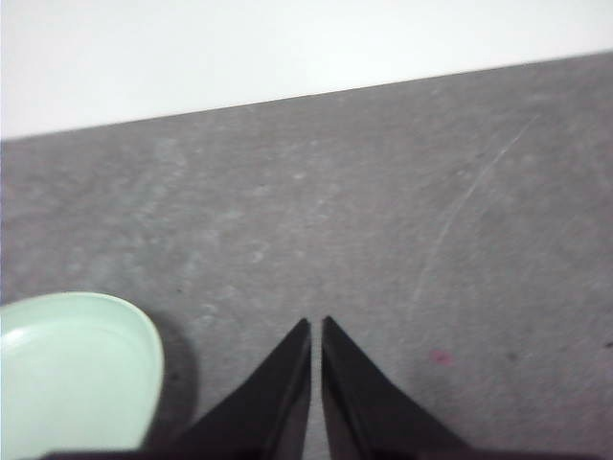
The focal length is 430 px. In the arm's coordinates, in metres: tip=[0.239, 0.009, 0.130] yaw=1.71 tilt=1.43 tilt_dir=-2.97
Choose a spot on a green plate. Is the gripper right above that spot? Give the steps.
Green plate: at (83, 358)
Going straight down, the gripper lands: below the picture
Error right in the picture ≈ -0.176 m
Error up in the picture ≈ 0.115 m
Picture right, in the arm's axes = (cos(yaw), sin(yaw)) = (cos(1.71), sin(1.71)) = (-0.139, 0.990)
Picture up, in the arm's axes = (-sin(yaw), cos(yaw)) = (-0.990, -0.139)
Move = error right × picture right + error up × picture up = -0.176 × (-0.139, 0.990) + 0.115 × (-0.990, -0.139) = (-0.089, -0.190) m
Target = tip + move = (0.239, 0.009) + (-0.089, -0.190) = (0.150, -0.181) m
Distance to move = √((-0.089)² + (-0.190)²) = 0.210 m
Lined up (within 0.02 m)? 0.210 ≥ 0.02, so no
